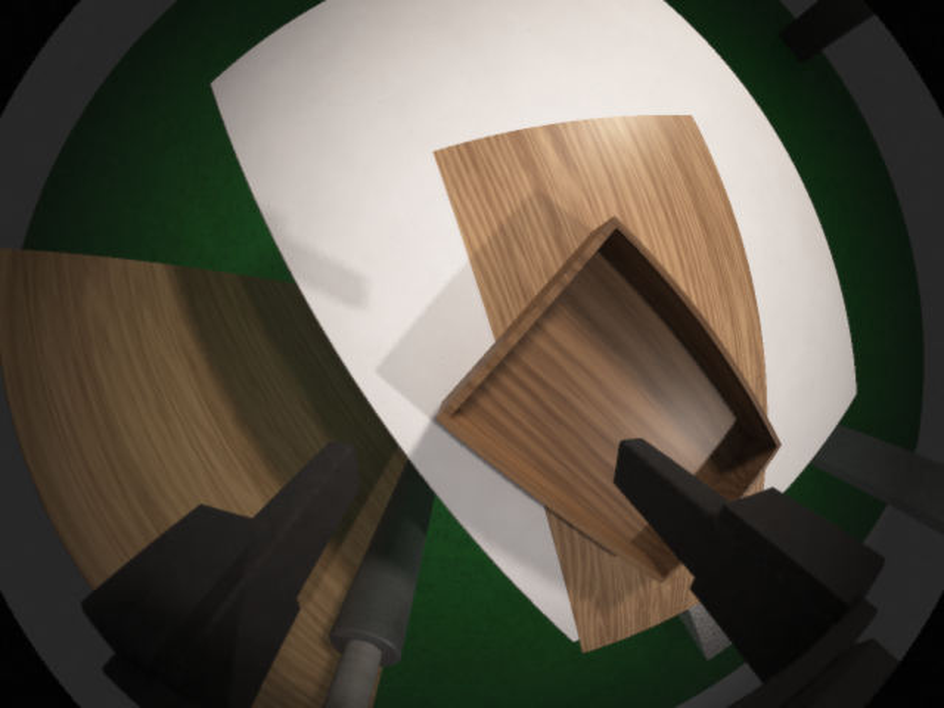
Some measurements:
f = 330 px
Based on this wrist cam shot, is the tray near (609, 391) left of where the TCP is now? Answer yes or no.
no

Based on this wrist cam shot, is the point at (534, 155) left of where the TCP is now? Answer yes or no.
no

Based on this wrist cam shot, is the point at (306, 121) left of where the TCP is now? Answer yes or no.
yes

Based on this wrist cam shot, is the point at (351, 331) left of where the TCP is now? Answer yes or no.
yes

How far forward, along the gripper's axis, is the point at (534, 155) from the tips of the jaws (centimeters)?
around 12.5 cm

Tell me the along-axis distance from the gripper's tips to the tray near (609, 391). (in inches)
around 4.7 in

